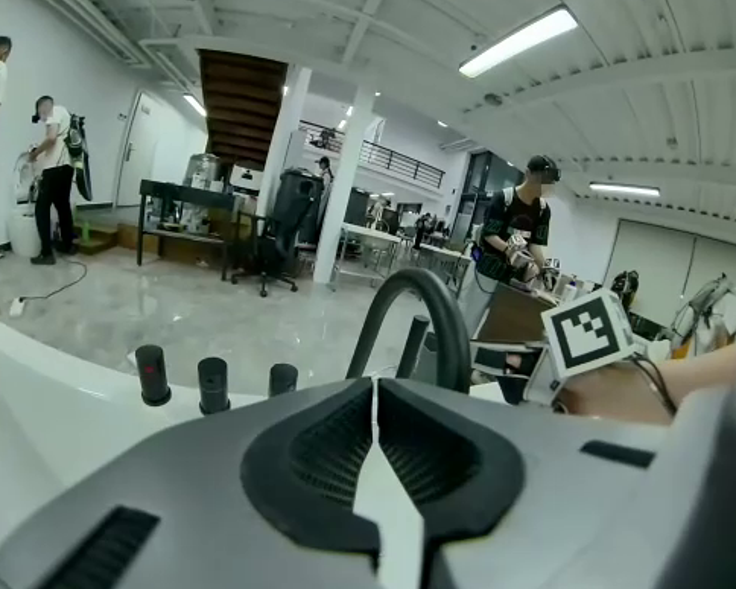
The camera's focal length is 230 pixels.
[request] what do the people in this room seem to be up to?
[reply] doing hands-on tasks while wearing recording gear
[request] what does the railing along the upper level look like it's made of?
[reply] it looks like it's made of dark metal.
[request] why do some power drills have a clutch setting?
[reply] it limits the torque so screws don't get overdriven or stripped.
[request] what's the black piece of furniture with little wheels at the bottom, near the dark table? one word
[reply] chair
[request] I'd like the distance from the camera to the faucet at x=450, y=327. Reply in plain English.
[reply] Measured from the camera, the faucet at x=450, y=327 is 16 centimeters away.
